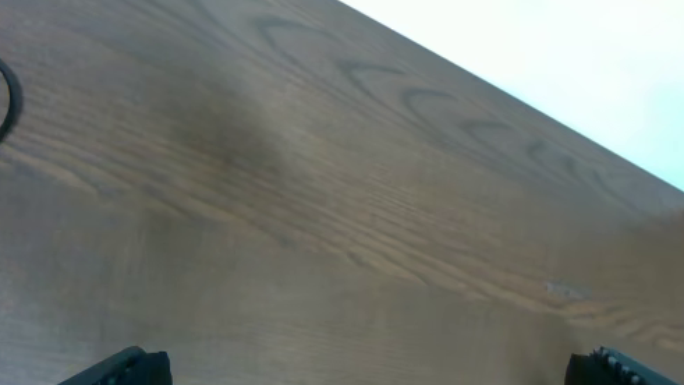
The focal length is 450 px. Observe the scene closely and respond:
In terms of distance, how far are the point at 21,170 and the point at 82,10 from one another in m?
0.169

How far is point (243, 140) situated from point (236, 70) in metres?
0.083

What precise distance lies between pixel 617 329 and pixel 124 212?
68.2 cm

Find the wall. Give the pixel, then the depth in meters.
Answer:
(592,46), 0.620 meters

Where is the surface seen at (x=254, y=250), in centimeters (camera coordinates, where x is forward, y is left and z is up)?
(43.8, 8.3, -5.6)

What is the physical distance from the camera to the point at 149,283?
386mm

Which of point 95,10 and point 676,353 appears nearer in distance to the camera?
point 95,10

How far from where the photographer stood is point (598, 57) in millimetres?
636

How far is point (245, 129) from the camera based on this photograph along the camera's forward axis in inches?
18.91

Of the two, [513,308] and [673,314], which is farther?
[673,314]

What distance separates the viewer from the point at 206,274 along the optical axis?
41.0 centimetres

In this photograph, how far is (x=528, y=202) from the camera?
652mm

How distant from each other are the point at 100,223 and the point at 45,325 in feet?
0.284

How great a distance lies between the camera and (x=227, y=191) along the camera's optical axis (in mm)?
447

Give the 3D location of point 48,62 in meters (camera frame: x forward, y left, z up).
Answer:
(0.415, 0.255, 0.113)

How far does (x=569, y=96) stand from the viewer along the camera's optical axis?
712 mm

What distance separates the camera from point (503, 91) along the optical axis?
71.8cm

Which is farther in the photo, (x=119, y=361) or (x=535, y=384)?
(x=535, y=384)
